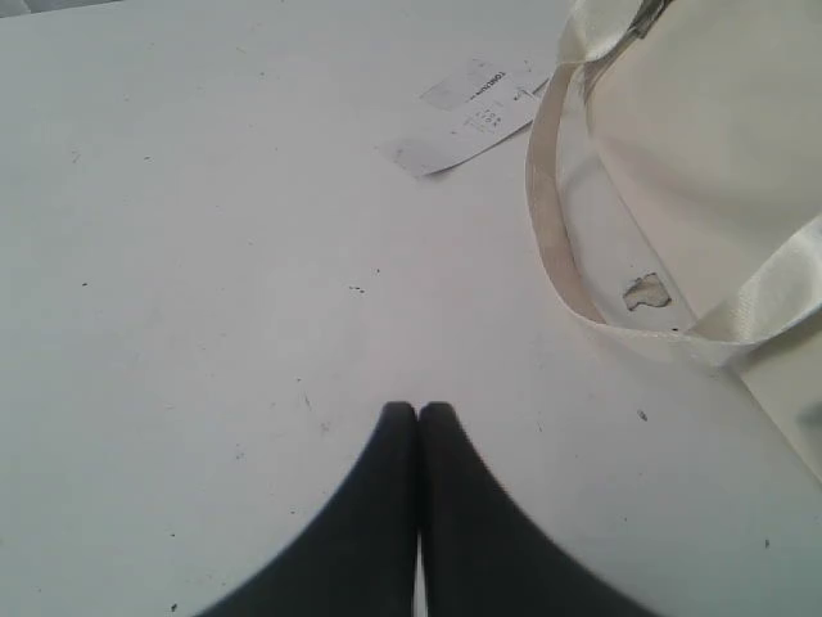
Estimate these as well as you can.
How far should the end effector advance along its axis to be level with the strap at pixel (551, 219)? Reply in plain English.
Approximately 23.6cm.
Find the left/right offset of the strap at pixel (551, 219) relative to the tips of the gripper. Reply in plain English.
7.7cm to the right, roughly.
